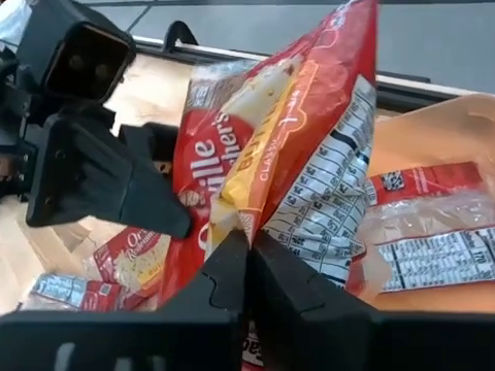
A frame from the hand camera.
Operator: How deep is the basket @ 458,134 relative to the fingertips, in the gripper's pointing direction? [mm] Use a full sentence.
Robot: The forward distance from the fingertips along the gripper's pointing direction to the basket @ 458,134 is 181 millimeters.
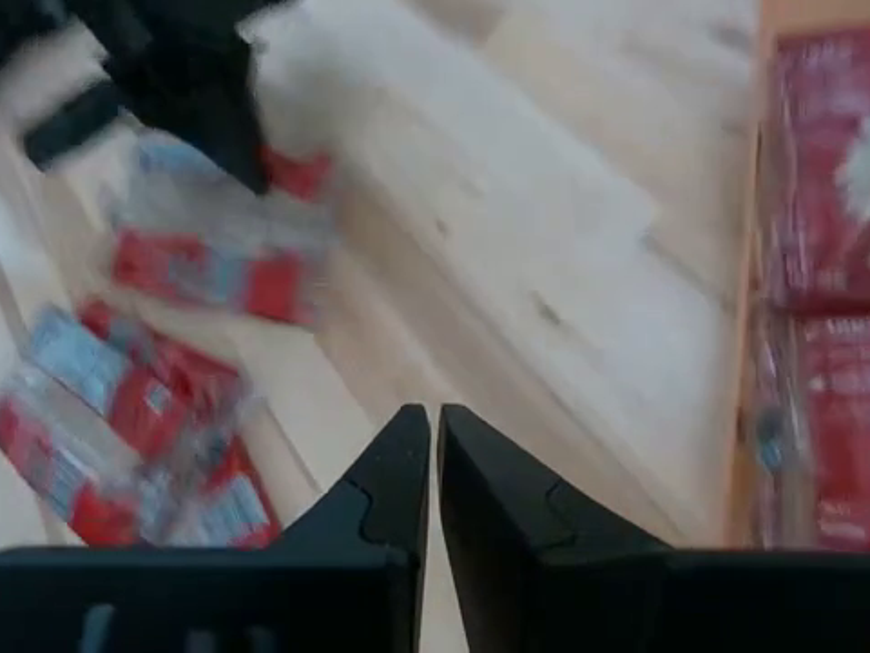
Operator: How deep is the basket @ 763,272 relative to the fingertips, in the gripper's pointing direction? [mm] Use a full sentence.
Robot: The forward distance from the fingertips along the gripper's pointing direction to the basket @ 763,272 is 117 millimeters.
